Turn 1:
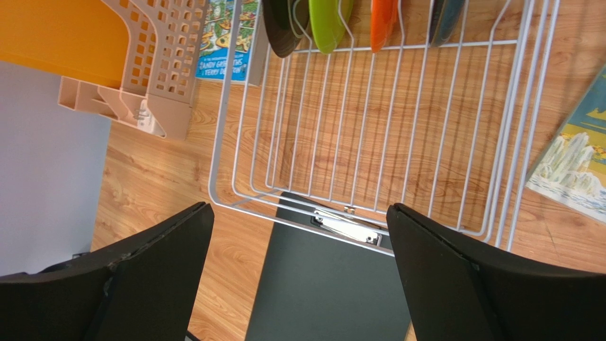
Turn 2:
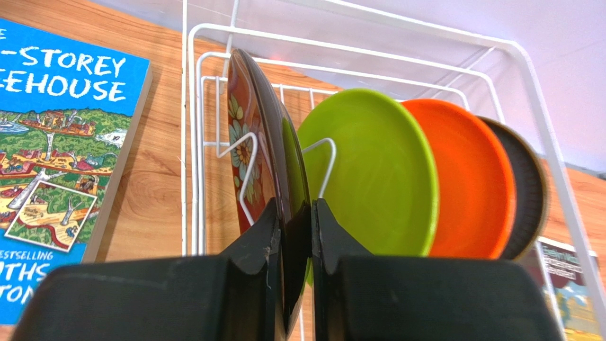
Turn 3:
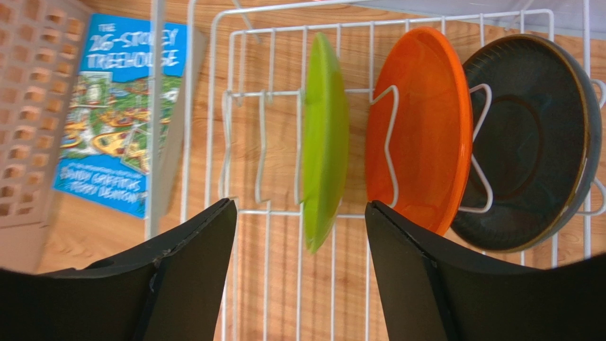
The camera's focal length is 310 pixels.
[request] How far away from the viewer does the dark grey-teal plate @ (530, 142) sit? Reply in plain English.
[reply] Close to 189 millimeters.
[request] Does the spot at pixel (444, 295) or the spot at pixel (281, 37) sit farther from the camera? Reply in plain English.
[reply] the spot at pixel (281, 37)
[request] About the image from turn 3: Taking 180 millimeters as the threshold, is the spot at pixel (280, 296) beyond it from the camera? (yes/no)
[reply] yes
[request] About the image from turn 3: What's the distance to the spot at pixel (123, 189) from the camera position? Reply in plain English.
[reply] Looks like 308 millimeters.
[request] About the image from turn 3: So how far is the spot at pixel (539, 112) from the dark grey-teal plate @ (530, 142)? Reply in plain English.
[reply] Looks like 18 millimeters.
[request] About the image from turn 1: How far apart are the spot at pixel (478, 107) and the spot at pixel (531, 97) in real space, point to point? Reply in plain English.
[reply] About 46 millimeters.
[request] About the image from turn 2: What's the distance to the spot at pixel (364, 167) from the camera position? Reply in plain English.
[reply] Approximately 191 millimeters.
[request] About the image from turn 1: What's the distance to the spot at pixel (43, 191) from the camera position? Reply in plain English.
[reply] About 697 millimeters from the camera.
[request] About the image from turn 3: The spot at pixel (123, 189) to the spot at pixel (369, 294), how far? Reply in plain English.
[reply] About 264 millimeters.
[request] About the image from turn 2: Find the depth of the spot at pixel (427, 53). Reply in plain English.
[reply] The spot at pixel (427, 53) sits about 309 millimeters away.
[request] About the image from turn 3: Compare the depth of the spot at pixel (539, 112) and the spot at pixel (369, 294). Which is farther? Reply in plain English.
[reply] The spot at pixel (369, 294) is further away.
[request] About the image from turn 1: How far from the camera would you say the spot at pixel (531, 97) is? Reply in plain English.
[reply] The depth is 302 millimeters.
